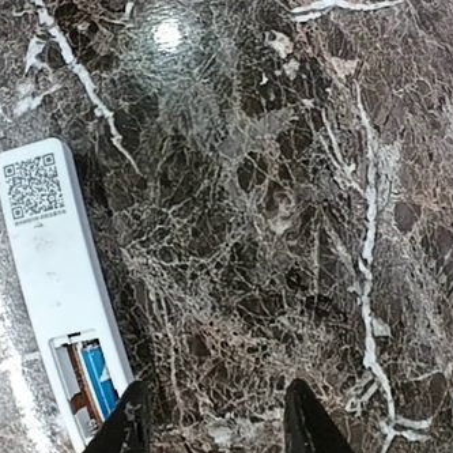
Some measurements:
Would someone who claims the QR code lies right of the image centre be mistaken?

yes

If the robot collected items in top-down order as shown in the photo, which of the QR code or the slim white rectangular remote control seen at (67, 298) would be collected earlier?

the QR code

